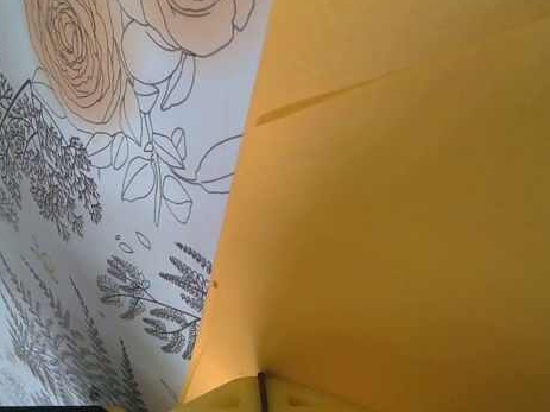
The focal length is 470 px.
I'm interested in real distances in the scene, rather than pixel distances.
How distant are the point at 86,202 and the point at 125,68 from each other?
0.05 m

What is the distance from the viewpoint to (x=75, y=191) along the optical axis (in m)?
0.12

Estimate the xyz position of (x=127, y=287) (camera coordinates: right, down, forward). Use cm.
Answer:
(-3.9, 2.2, 12.1)

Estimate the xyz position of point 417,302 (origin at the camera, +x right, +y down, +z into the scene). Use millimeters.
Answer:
(19, 13, 61)

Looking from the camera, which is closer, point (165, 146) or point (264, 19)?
point (264, 19)

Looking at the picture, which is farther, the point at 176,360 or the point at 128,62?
the point at 176,360

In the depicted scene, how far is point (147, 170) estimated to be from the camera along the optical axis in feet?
0.31

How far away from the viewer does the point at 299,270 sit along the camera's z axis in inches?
2.88

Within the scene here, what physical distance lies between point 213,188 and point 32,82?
67mm

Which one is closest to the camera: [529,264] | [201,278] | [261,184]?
[529,264]

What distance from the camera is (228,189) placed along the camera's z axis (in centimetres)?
7.9

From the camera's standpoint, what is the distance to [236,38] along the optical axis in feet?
0.22

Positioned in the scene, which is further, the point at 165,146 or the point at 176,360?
the point at 176,360

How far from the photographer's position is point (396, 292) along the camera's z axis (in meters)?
0.06

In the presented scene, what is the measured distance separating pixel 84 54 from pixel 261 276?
0.193ft

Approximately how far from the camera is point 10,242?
0.18m

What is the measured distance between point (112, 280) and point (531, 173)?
0.357ft

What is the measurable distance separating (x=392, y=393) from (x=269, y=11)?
5.8cm

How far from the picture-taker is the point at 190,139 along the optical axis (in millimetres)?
81

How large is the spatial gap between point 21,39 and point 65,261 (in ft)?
0.22

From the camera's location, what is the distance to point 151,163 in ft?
0.30

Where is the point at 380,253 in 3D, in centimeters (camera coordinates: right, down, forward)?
(1.4, 0.6, 6.2)

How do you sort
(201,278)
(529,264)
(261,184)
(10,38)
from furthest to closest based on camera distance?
(10,38), (201,278), (261,184), (529,264)
